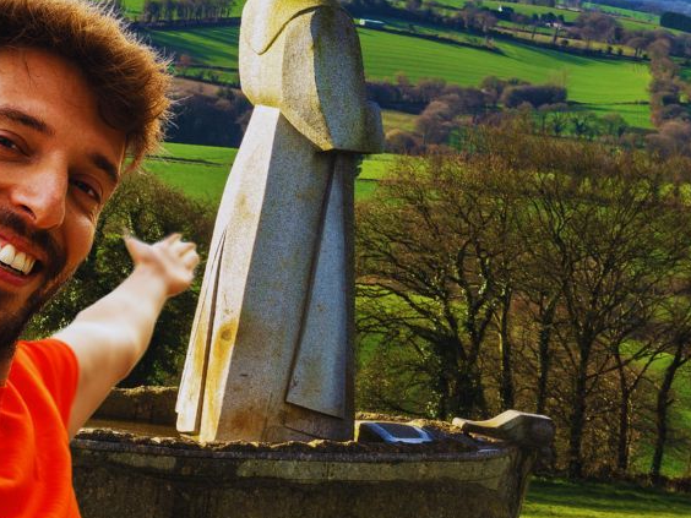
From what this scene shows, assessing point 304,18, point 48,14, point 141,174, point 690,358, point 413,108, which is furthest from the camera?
point 413,108

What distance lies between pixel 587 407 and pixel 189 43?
1379 inches

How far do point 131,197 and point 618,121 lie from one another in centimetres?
3822

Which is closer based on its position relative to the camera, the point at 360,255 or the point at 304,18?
the point at 304,18

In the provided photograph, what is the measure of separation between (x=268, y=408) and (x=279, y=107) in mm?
2841

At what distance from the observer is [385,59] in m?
74.8

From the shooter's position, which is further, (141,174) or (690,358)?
(690,358)

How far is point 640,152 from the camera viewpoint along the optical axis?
3982 cm

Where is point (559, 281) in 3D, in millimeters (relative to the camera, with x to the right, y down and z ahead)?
(5234, 531, 34448)

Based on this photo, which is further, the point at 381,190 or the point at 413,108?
the point at 413,108

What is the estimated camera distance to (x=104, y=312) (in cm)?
338

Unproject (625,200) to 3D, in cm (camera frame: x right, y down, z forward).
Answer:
(703, -149, 3527)

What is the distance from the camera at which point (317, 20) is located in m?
13.1

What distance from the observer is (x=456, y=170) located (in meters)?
35.7

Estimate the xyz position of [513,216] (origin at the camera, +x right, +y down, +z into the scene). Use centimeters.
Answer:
(419, -108, 3490)

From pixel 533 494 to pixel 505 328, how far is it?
20.8ft

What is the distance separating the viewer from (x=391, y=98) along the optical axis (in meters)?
65.8

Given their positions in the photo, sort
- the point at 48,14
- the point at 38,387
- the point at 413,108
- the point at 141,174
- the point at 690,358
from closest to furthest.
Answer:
the point at 48,14 < the point at 38,387 < the point at 141,174 < the point at 690,358 < the point at 413,108

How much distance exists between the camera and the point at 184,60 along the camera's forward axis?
196 ft

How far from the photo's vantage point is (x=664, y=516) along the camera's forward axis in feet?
94.7

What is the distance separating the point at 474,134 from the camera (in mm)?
40205

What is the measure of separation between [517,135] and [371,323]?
6693 mm

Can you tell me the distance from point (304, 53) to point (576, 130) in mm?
42313
